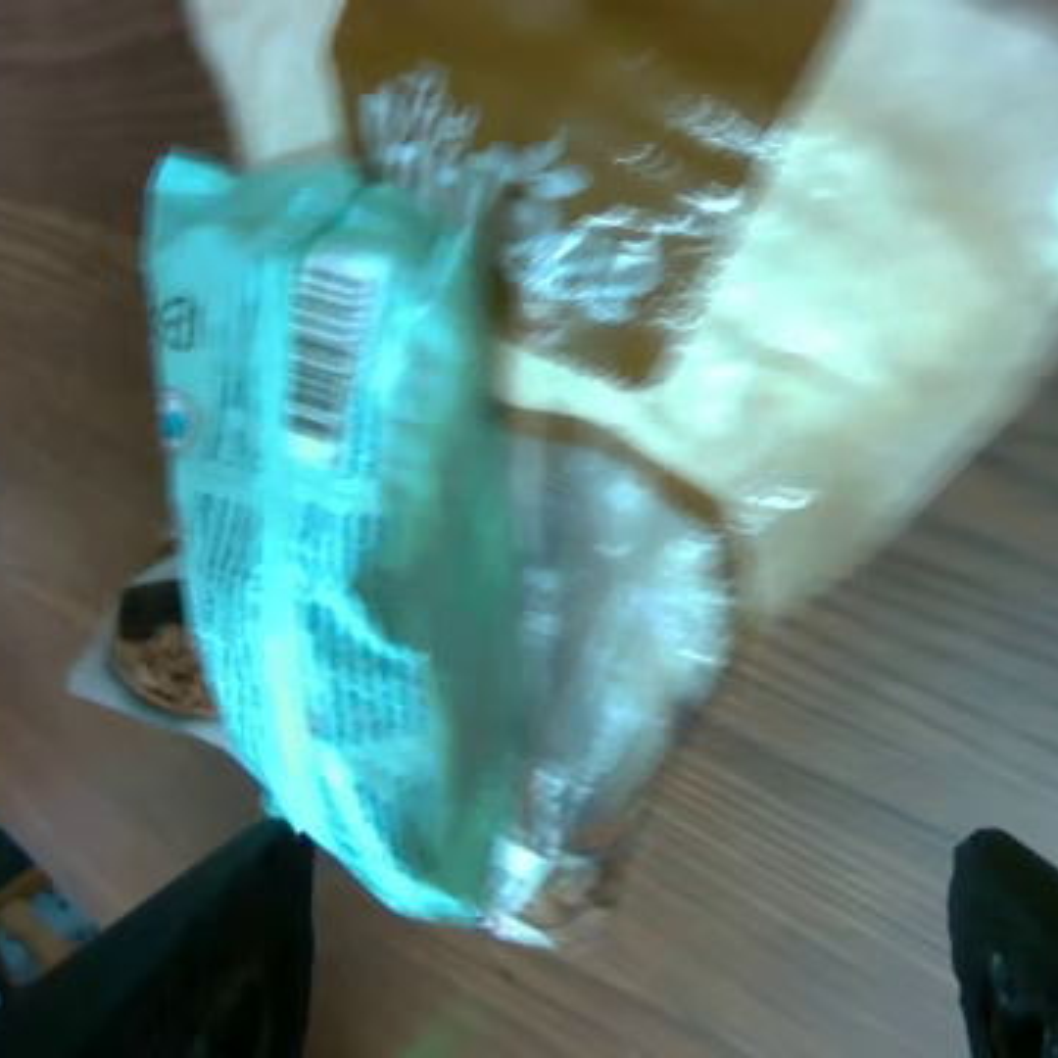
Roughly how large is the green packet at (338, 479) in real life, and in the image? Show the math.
True span: about 12.3 cm
Edges: (304, 166), (386, 902)
Span in the image = sqrt((386 - 304)^2 + (902 - 166)^2) = 741 px
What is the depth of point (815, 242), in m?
0.127
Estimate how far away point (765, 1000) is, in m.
0.212
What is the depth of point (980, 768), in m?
0.158
